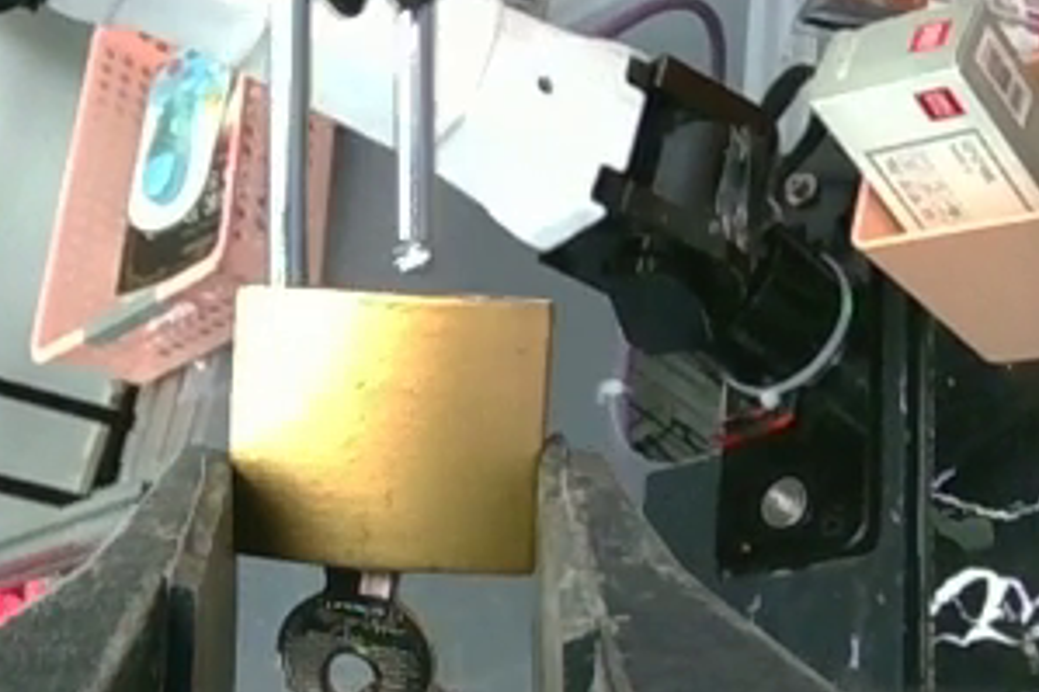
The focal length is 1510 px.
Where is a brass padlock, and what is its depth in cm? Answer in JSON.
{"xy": [387, 384], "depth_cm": 13.9}
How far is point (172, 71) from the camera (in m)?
1.08
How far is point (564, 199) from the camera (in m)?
0.52
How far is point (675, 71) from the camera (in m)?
0.52
